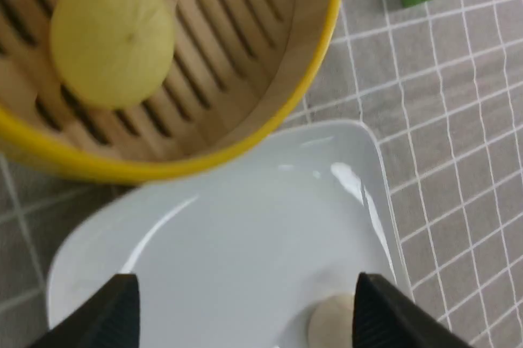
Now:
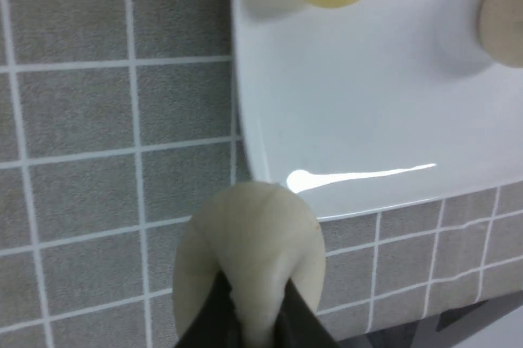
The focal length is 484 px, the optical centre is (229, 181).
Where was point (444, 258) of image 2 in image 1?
out of view
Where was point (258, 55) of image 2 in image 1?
out of view
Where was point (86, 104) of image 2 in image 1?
out of view
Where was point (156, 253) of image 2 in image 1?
out of view
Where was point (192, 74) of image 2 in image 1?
out of view
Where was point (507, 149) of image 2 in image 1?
out of view
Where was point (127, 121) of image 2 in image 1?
out of view
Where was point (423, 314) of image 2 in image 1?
out of view
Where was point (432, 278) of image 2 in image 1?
out of view
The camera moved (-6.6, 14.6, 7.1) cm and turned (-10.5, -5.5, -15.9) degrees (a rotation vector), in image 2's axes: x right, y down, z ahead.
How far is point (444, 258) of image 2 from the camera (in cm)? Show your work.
Same point in image 1: out of view, so can't triangulate
Depth ≈ 32.8 cm
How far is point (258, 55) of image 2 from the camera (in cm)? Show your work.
Same point in image 1: out of view, so can't triangulate
Depth ≈ 21.8 cm
